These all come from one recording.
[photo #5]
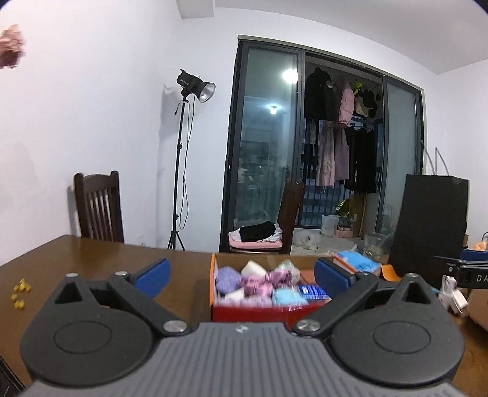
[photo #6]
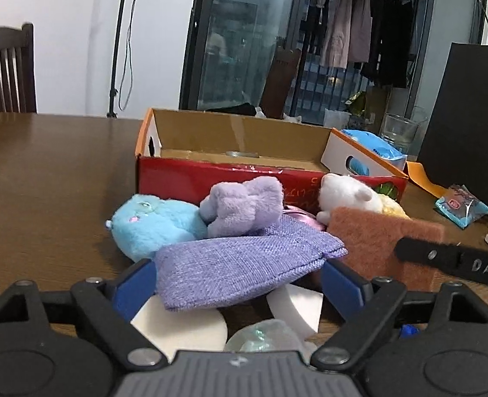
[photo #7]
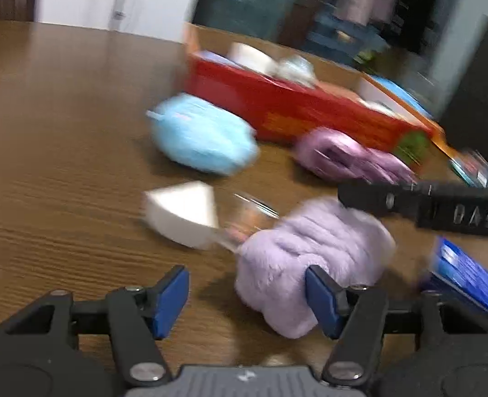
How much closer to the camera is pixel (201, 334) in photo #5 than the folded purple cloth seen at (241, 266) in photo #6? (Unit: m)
0.142 m

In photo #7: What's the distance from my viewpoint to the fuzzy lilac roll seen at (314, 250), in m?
About 0.162 m

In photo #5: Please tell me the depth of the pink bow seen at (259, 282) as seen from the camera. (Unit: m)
About 0.437 m

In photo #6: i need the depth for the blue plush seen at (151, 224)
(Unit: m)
About 0.250 m

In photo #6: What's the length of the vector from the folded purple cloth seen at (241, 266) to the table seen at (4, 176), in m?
About 0.348 m

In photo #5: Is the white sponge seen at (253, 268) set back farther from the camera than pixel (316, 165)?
No

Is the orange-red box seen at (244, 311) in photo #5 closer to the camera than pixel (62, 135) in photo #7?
No

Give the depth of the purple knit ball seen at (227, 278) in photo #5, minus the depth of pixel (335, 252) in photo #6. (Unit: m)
0.232 m

